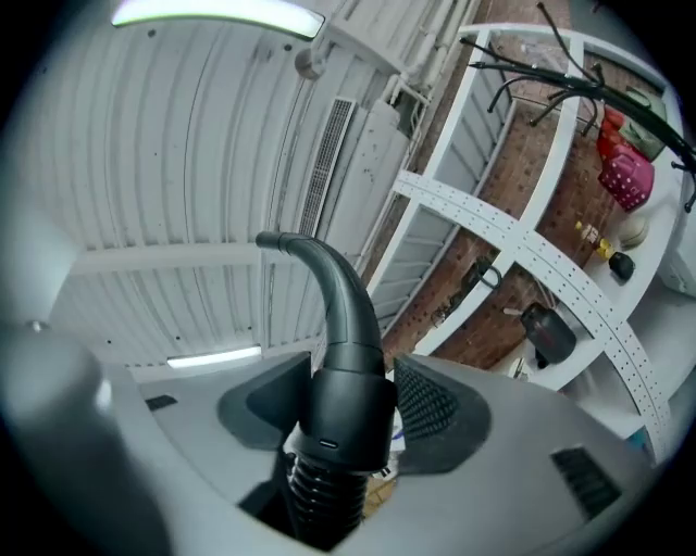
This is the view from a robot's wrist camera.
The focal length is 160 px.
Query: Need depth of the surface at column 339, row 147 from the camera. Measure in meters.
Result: The surface at column 339, row 147 sits about 1.04 m away.
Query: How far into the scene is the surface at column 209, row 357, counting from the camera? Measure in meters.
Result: 1.51 m or so.
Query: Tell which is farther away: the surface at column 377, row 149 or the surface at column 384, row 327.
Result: The surface at column 384, row 327 is farther.
